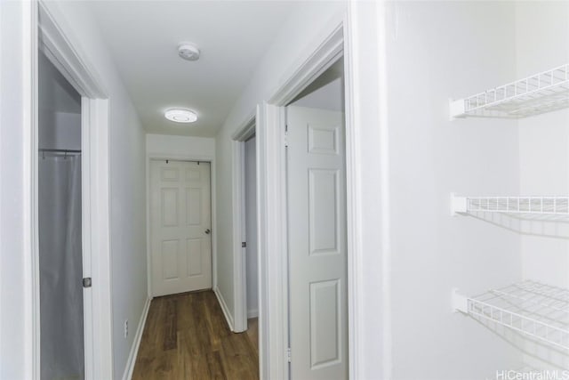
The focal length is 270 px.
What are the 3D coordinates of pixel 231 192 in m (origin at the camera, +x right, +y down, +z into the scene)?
(-0.56, 0.03, 2.80)

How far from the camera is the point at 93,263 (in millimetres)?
1513

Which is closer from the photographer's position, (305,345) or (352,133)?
(352,133)

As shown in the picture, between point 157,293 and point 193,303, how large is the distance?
0.65 m

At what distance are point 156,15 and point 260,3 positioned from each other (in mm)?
543

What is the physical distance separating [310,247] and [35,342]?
4.59ft

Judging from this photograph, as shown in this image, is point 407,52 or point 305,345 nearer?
point 407,52

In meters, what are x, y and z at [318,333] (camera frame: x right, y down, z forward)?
(0.24, 1.00, 1.86)

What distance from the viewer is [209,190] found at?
13.4 feet

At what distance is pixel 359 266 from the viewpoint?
2.66 ft

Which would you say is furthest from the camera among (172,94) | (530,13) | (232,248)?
(232,248)

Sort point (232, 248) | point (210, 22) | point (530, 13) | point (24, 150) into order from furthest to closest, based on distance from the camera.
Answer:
point (232, 248)
point (210, 22)
point (530, 13)
point (24, 150)

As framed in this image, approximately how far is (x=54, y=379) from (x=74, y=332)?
9.1 inches

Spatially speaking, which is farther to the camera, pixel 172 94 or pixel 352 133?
pixel 172 94

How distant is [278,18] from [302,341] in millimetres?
1961

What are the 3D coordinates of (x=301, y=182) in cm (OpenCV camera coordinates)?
(12, -5, 180)

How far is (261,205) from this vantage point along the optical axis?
187 centimetres

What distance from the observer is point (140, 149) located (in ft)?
10.3

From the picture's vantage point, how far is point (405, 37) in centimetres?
80

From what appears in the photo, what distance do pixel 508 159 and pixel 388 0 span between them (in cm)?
69

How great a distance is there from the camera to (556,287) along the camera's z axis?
2.79 ft

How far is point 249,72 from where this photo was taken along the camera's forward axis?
1.98 meters

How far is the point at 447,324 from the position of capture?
2.77 ft
